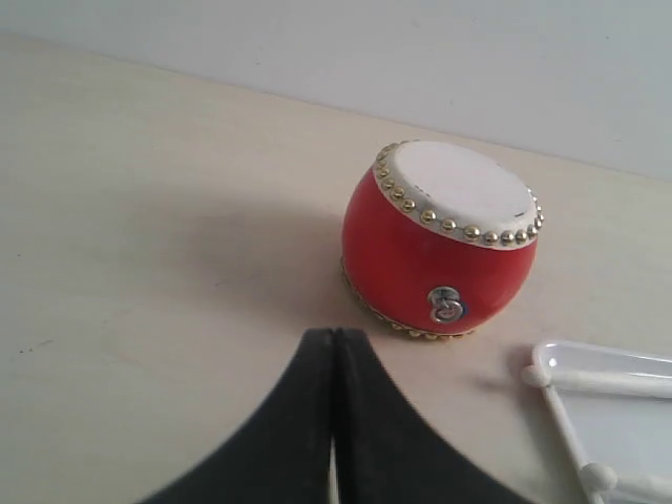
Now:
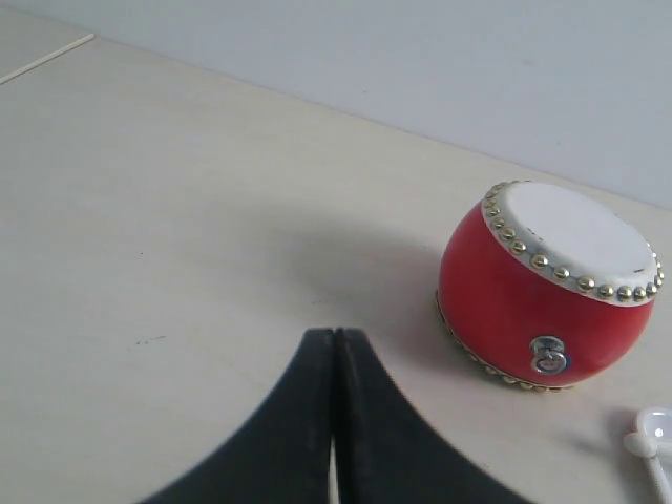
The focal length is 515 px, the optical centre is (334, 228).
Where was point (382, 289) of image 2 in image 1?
[288, 262]
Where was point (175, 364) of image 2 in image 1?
[67, 368]
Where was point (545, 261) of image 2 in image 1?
[433, 216]
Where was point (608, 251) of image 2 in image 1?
[491, 200]
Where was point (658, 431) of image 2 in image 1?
[552, 360]
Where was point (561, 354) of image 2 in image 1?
[456, 302]
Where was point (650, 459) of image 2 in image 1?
[546, 388]
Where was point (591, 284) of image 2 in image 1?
[477, 232]
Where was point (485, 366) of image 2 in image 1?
[391, 324]
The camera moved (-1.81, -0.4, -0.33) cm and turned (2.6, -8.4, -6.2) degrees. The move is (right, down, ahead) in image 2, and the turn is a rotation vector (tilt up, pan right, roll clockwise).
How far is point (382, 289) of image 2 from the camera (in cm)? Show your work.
Same point in image 1: (288, 262)
Lens distortion: small
Without the rotation = (288, 262) rotated by (-2.6, 8.4, 6.2) degrees = (359, 284)
Disparity in x = 359 - 382 = -23 px
Pixels from centre = 359 - 334 = 25 px
Depth = (focal length * move right - pixels from centre * move ahead) / disparity = (515 * (-1.81) - 25 * (-0.33)) / (-23) = (-932.15 - (-8.25)) / (-23) = -923.9 / (-23) = 40.2 cm
